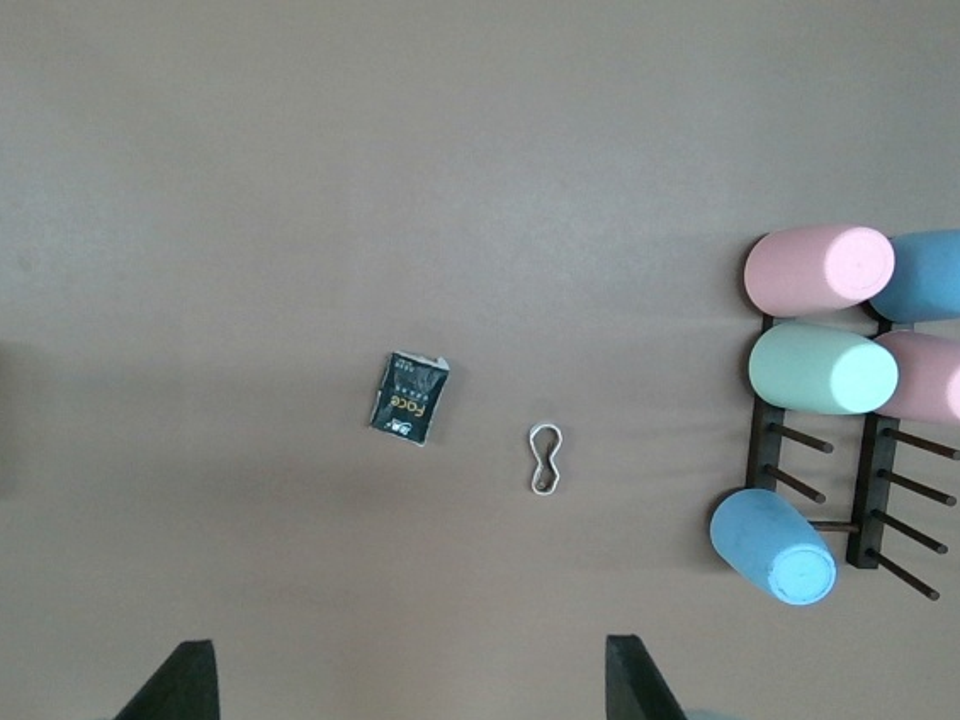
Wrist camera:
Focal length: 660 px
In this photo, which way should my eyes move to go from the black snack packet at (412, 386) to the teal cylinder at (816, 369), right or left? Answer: Right.
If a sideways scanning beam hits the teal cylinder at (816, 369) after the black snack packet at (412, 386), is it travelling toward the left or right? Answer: Right.
